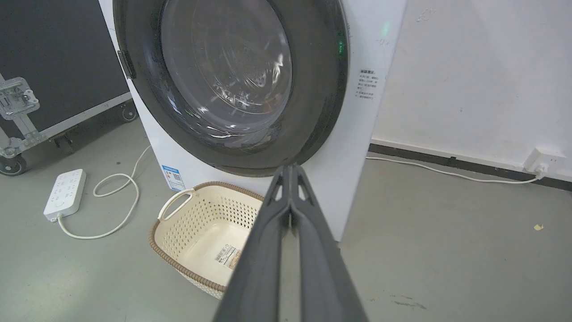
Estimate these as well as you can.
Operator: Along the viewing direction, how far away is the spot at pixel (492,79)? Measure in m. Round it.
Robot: About 0.71 m.
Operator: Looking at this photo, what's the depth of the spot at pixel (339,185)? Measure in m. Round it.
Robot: About 0.50 m.
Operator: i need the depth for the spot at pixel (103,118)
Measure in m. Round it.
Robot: About 1.27 m.
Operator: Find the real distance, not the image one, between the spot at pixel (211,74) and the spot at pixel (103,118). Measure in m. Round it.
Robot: About 1.21 m.
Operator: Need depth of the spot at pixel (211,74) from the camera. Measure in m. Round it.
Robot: About 0.49 m.
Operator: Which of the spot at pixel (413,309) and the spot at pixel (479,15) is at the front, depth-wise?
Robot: The spot at pixel (413,309).
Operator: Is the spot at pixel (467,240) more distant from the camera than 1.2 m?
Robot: No.
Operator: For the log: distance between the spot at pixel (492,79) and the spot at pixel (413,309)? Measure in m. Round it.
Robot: About 0.77 m.
